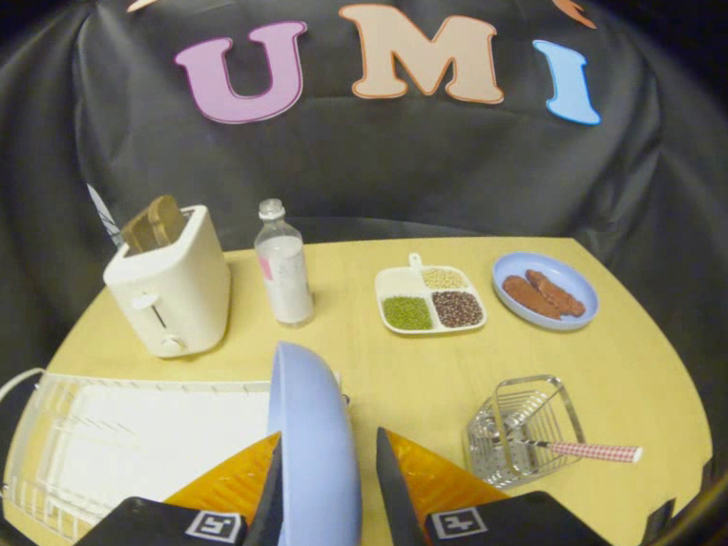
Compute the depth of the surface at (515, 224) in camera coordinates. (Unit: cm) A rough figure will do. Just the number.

77

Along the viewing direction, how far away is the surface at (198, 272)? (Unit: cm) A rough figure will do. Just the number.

36

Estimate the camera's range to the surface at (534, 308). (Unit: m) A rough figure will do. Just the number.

0.45

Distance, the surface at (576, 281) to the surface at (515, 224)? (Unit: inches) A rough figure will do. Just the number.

12

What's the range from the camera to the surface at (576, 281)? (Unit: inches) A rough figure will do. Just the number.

20

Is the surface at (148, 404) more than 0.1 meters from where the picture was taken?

Yes.

